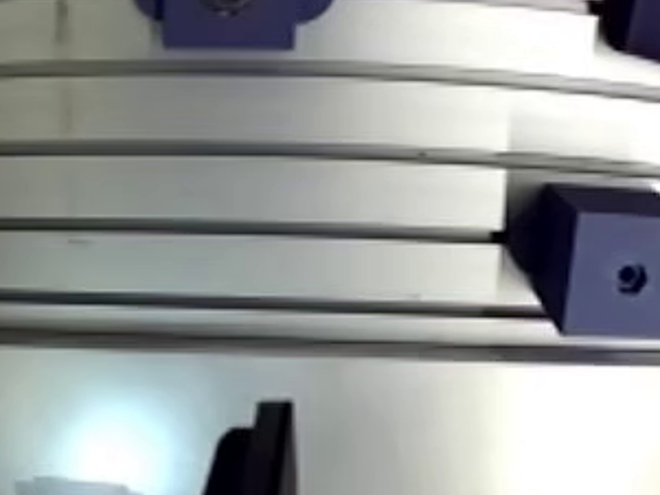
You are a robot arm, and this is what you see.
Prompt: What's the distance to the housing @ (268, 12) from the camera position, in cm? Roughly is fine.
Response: About 46cm from the camera.

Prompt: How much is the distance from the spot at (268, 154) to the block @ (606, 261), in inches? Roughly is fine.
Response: approx 8in

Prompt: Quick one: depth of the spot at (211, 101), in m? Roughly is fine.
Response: The spot at (211, 101) sits about 0.50m away.

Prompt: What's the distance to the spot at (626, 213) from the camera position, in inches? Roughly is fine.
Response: I'd estimate 18in.

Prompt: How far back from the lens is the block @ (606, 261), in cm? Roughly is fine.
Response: It's 45cm away.

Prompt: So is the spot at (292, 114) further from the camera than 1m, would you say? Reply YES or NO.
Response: NO

